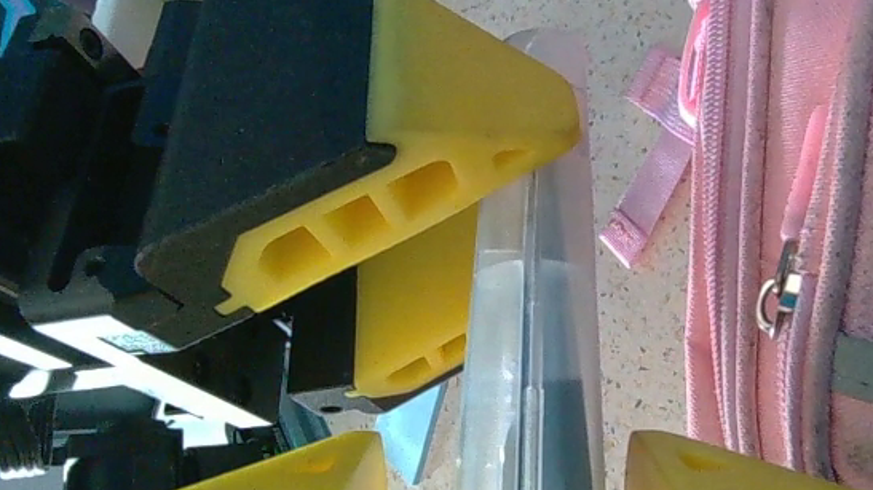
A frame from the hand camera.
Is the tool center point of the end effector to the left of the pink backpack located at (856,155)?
Yes
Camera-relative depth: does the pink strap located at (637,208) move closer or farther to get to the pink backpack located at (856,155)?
Closer
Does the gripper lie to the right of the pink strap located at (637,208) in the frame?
No
